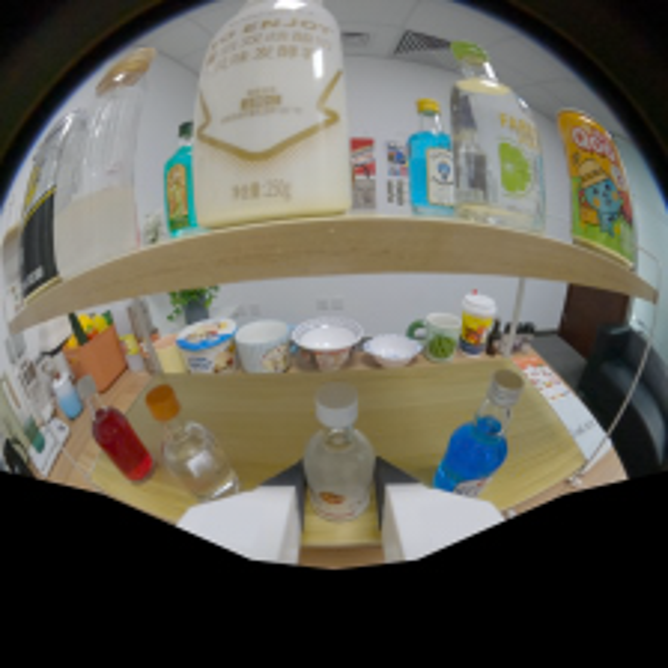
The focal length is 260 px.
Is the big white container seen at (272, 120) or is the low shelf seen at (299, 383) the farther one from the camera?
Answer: The low shelf.
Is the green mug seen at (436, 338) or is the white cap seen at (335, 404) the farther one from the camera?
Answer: The green mug.
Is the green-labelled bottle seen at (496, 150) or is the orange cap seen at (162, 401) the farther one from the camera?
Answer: The orange cap.
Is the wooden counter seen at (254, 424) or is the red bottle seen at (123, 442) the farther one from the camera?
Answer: The wooden counter.
